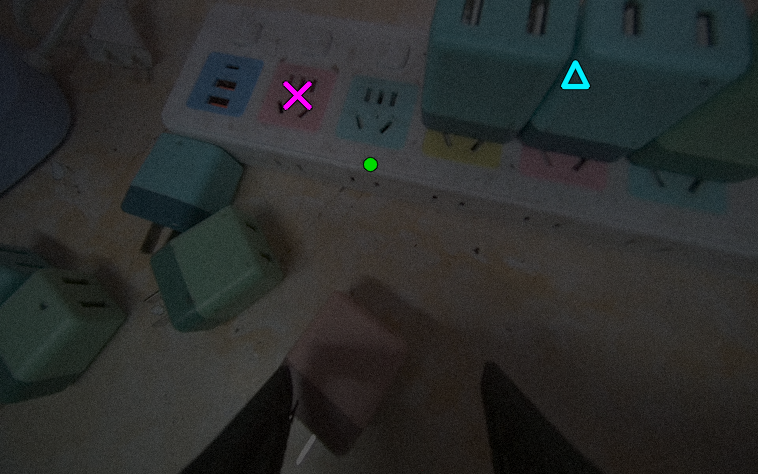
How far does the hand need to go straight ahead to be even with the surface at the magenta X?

8.7 cm.

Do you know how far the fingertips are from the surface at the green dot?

8.5 cm.

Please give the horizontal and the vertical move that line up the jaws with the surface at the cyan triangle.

Right: 5.9 cm, up: 9.2 cm.

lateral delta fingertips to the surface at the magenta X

Left: 4.4 cm.

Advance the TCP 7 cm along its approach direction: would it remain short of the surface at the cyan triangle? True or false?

False.

